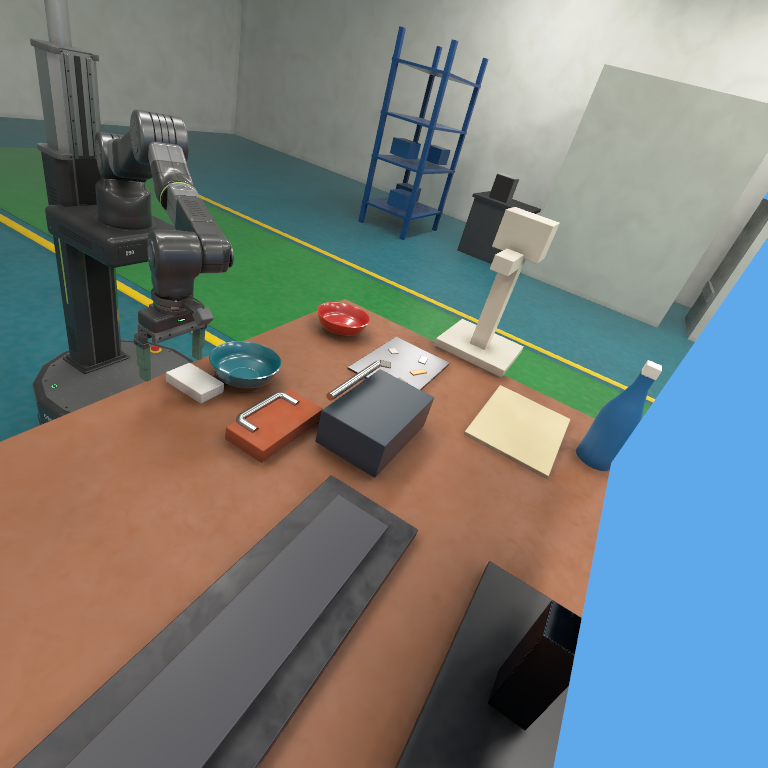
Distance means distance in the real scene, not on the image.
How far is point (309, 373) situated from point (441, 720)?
2.439 ft

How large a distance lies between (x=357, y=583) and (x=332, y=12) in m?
8.19

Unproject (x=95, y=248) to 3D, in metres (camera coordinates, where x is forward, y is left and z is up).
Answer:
(1.309, 0.816, 0.383)

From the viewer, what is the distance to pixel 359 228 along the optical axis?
5.13m

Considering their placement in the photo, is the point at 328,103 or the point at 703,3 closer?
the point at 703,3

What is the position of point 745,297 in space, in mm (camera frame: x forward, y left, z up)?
(486, -380, 91)

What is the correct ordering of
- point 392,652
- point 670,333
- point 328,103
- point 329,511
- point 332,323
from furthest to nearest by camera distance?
1. point 328,103
2. point 670,333
3. point 332,323
4. point 329,511
5. point 392,652

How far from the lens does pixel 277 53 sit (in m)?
7.24

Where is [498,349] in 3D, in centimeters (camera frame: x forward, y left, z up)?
(140.6, -34.8, 10.5)

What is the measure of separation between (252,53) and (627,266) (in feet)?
22.14

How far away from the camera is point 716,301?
14.667 ft

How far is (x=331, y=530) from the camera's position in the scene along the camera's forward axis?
27.83 inches

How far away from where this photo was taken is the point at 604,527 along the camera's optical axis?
0.56 metres

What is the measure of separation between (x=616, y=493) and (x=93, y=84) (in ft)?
5.43

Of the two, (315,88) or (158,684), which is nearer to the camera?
(158,684)

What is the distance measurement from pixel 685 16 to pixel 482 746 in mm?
6835

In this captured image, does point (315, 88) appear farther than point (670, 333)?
Yes

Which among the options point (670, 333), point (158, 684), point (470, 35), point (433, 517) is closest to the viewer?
point (158, 684)

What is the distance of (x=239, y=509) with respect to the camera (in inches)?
28.94

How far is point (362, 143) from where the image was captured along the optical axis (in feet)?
23.34

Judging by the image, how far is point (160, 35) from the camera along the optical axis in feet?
20.98

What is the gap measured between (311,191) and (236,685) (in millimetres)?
6254

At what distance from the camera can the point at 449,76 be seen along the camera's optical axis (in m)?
4.45
